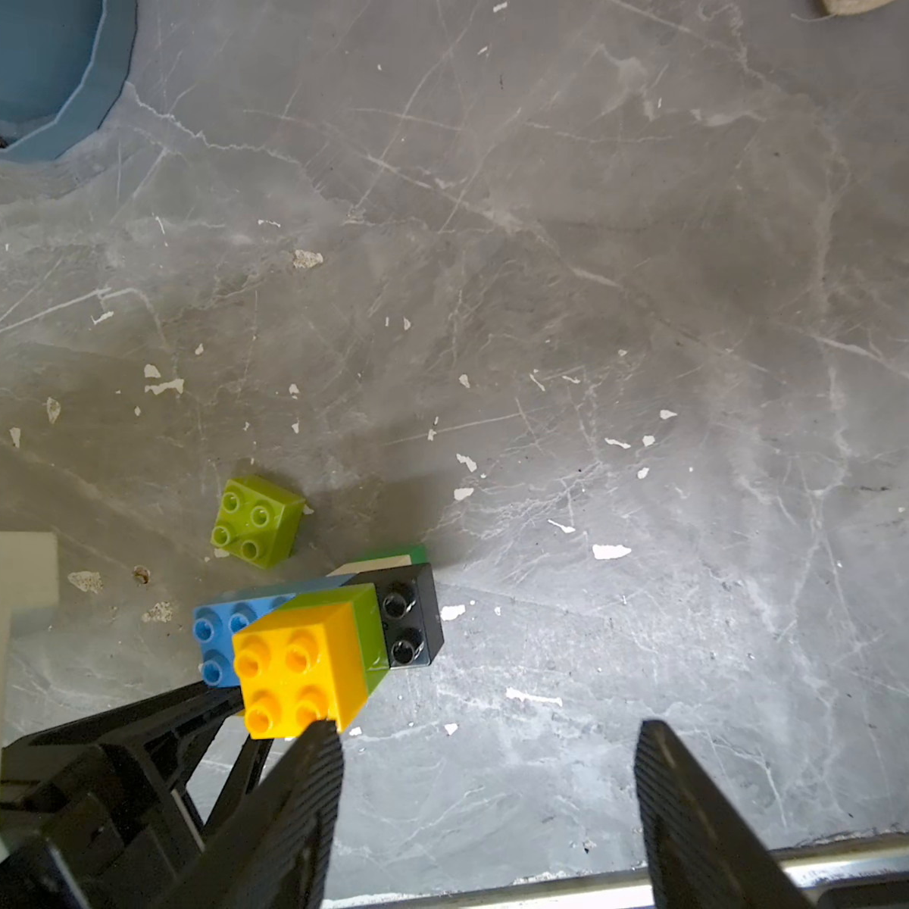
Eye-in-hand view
Would shoving the long blue brick near (217, 629) rightward bring it closer to the middle of the picture?
1) yes 2) no
Answer:
1
If the black brick near (411, 623) and the long blue brick near (217, 629) traded places, would the long blue brick near (217, 629) then be on the left or right of the black brick near (411, 623) in the photo?
1) right 2) left
Answer:
1
After exchanging the two side halves of this picture, would the left half contain the yellow brick near (296, 670)?
1) no 2) yes
Answer:
1
If a right-to-left scan line sweeps across the photo, does it pass the gripper after or before the yellow brick near (296, 670)?
1) after 2) before
Answer:
2
